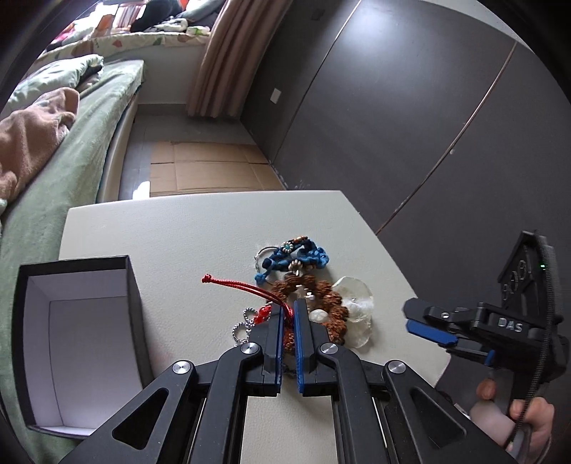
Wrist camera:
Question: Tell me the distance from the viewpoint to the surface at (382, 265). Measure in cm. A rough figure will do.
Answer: It's 31 cm away.

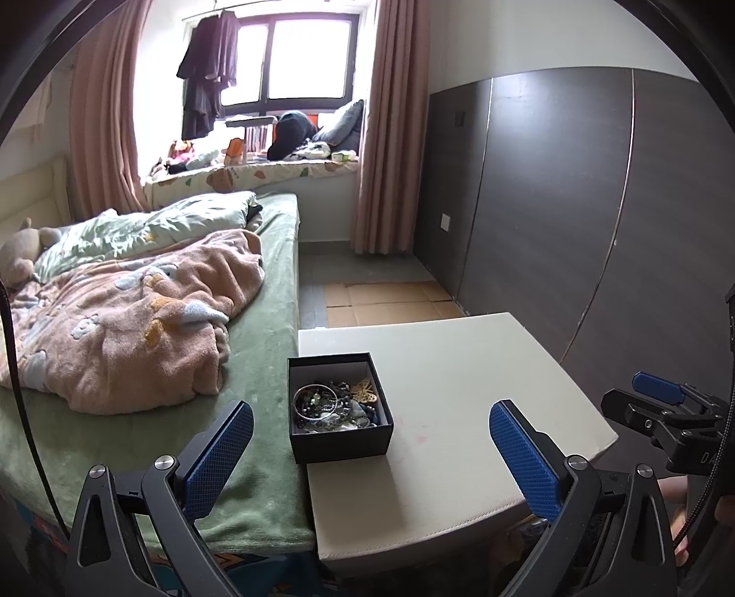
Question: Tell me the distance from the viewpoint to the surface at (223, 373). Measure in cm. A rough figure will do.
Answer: It's 37 cm away.

